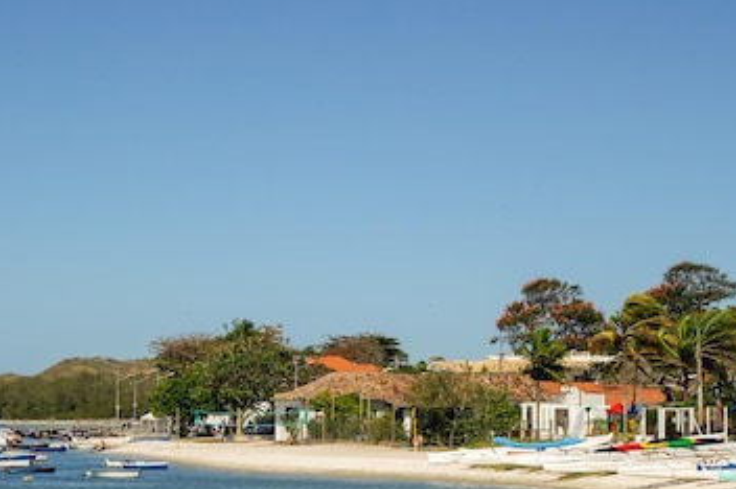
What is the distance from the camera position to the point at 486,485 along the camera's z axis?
78.6 meters

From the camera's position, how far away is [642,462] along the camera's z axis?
77630mm

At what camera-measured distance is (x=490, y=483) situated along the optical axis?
80031 mm

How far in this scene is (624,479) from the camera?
248 ft

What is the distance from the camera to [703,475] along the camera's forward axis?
2771 inches

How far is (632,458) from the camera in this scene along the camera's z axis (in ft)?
263

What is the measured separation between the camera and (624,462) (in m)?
78.9
